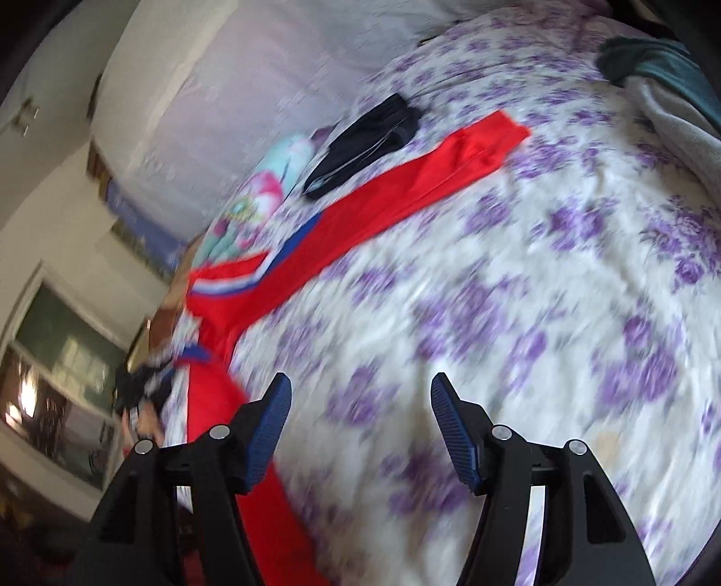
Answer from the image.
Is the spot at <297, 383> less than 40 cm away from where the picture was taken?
Yes.
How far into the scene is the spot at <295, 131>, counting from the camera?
~76.9 cm.
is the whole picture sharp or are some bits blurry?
some bits are blurry, especially the left side and the background.
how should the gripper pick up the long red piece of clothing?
pinch a fold and lift gently
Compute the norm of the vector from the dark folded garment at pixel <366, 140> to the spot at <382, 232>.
~30.9 cm.
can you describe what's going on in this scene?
a gripper is held over a bed covered with a white sheet with purple flowers. a long red garment with blue and white stripes is stretched across it, with a black folded item and other fabrics nearby. the room looks tilted, with a window or glass-paned opening off to the left.
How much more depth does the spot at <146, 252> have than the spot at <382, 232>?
~120.9 cm.
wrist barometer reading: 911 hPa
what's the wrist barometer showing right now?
the wrist barometer is showing 911 hPa.
